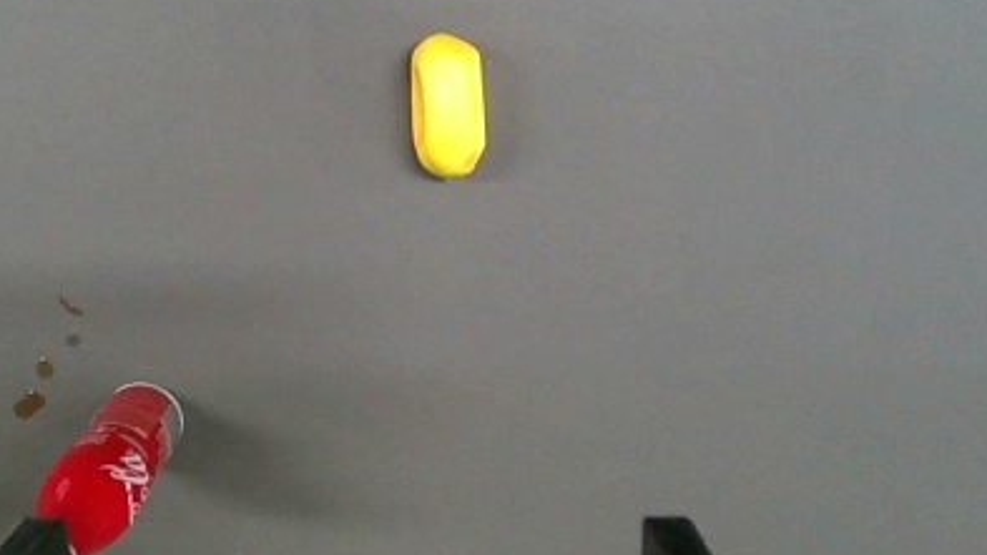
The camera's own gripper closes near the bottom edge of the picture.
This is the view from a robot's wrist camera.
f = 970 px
how far in front of the tool tip is the coke bottle, along the approach
Use inches. Roughly is fine. Answer: 14in.
How far do the fingertips need to slide left or right to match up with the coke bottle, in inches? Roughly is fine. Answer: Left by 6in.
